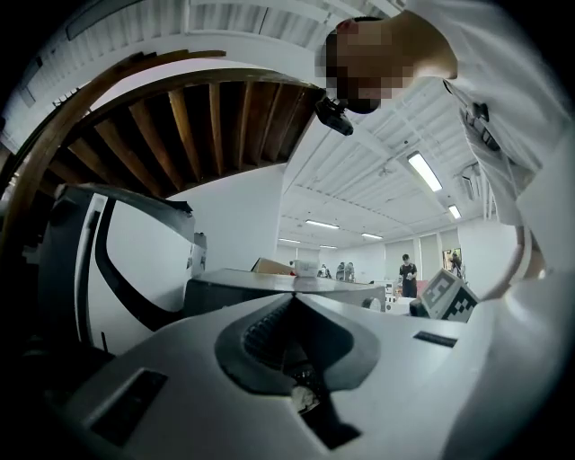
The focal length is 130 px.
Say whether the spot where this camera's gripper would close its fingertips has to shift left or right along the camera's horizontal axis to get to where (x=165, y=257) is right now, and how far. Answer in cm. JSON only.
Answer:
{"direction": "left", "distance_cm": 41.9}

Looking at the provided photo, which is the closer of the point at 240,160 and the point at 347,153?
the point at 240,160

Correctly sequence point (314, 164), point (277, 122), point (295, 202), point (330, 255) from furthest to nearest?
point (330, 255), point (295, 202), point (314, 164), point (277, 122)

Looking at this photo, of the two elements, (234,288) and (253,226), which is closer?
(234,288)

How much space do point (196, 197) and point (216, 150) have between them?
0.661m

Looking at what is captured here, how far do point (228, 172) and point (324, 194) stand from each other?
2.170 m

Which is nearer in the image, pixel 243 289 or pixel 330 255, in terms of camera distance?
pixel 243 289

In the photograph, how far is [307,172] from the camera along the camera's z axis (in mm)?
2394

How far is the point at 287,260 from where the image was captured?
617.0 cm

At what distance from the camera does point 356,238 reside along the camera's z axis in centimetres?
545.8

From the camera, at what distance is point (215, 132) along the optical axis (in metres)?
0.964

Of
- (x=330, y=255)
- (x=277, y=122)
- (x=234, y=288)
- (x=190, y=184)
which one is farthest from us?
(x=330, y=255)

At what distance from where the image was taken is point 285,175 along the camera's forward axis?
2129 mm

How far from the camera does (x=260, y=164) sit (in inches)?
71.28

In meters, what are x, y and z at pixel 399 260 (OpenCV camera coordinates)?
(4.817, 1.350, 4.924)

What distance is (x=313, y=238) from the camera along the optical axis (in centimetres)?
578.4

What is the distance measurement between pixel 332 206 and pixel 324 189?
745mm

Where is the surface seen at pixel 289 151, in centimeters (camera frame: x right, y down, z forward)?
(0.4, -115.5, 184.1)

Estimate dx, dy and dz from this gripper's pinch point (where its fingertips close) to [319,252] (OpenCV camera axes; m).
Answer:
(1.548, 1.173, 6.784)

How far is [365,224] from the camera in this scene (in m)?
4.389

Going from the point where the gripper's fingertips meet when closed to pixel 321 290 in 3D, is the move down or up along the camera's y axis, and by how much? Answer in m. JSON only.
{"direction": "down", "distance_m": 0.086}

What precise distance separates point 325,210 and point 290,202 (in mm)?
1049

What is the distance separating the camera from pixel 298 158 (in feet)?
5.775

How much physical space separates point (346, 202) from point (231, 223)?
8.917ft

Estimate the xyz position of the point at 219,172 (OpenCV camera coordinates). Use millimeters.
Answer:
(-872, -707, 1515)

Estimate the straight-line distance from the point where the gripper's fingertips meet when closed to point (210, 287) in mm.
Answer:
210

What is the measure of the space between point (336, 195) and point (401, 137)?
182.7cm
